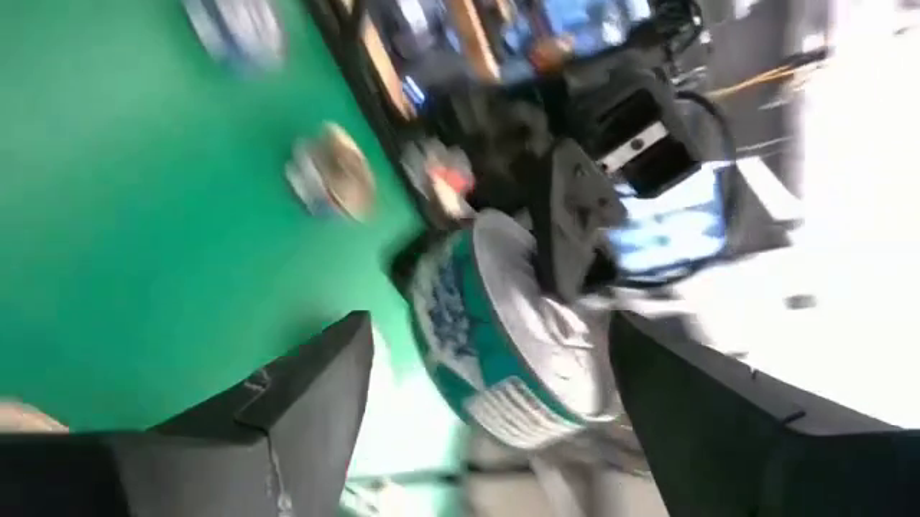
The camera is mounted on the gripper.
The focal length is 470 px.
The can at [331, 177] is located 36.2 cm from the end effector's fingertips.
